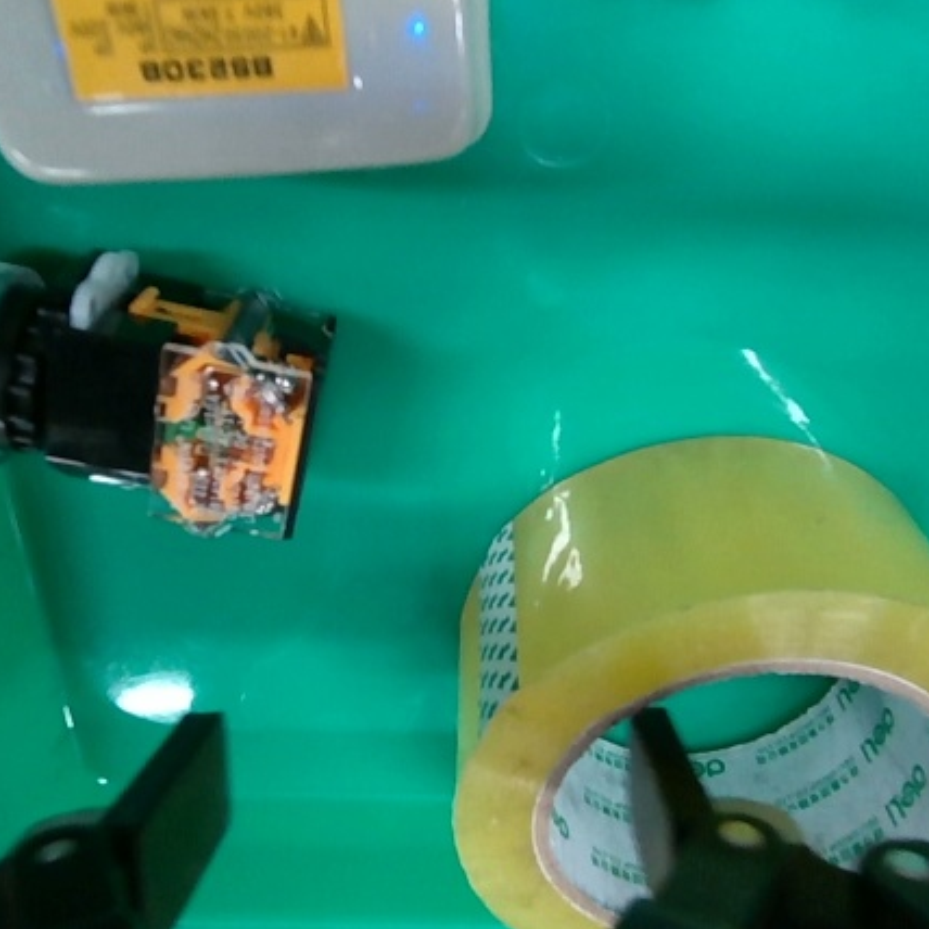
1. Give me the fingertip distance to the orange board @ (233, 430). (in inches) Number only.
2.9
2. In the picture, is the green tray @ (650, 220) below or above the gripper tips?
above
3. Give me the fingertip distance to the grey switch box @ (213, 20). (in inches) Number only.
5.1
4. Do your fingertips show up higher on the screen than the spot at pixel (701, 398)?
no
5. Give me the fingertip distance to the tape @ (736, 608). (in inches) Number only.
2.7
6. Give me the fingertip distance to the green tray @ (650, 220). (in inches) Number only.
4.2
